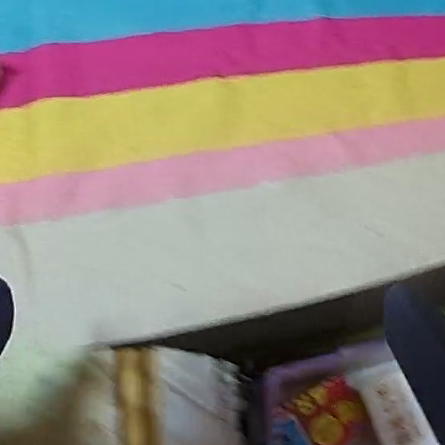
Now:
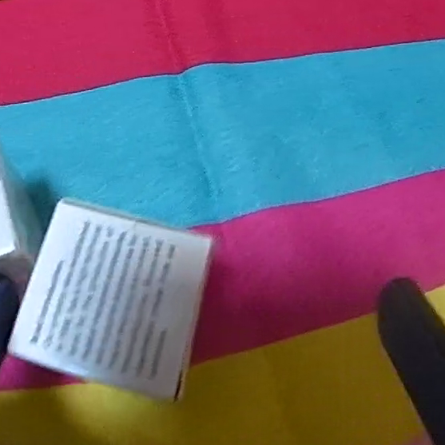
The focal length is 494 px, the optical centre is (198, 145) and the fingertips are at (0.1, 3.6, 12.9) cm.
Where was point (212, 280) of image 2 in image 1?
[5, 75]
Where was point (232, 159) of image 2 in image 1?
[38, 22]
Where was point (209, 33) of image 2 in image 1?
out of view
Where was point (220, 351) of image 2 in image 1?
out of view
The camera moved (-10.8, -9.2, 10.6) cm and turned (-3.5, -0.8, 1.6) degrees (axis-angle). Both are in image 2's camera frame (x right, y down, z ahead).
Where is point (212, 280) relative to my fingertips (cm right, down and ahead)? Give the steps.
Match in image 1: (5, 75)
Lens distortion: significant, but it mostly cancels in the depth
With the camera's turn undone = (5, 75) rotated by (3.5, 0.8, -1.6) degrees = (9, 50)
Shift in y = 50 − 280 = -230 px
Pixels from centre = 50 − 145 = -95 px
Depth = (focal length × move down − pixels from centre × move ahead) ÷ shift = (494 × (-9.2) − (-95) × 10.6) ÷ (-230) = (-4544.8 − (-1007)) ÷ (-230) = -3537.8 ÷ (-230) = 15.4 cm
Right of the camera = (x − centre x) × depth ÷ focal length = (212 − 198) × 15.4 ÷ 494 = 0.4 cm
Down from the camera = (y − centre y) × depth ÷ focal length = (280 − 145) × 15.4 ÷ 494 = 4.2 cm
From the fingertips = (right, down, depth) − fingertips = (0.4, 4.2, 15.4) − (0.1, 3.6, 12.9) = (0.3, 0.6, 2.5) cm
If I closed now, would that point be between the fingertips? no
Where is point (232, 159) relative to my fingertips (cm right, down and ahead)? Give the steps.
Match in image 1: (38, 22)
Lens distortion: too large to triangulate
Depth ≈ 17.2 cm
Right of the camera = (x − centre x) × depth ÷ focal length = (232 − 198) × 17.2 ÷ 494 = 1.2 cm
Down from the camera = (y − centre y) × depth ÷ focal length = (159 − 145) × 17.2 ÷ 494 = 0.5 cm
From the fingertips = (right, down, depth) − fingertips = (1.2, 0.5, 17.2) − (0.1, 3.6, 12.9) = (1.1, -3.1, 4.3) cm
If I closed now, would that point be between the fingertips? no
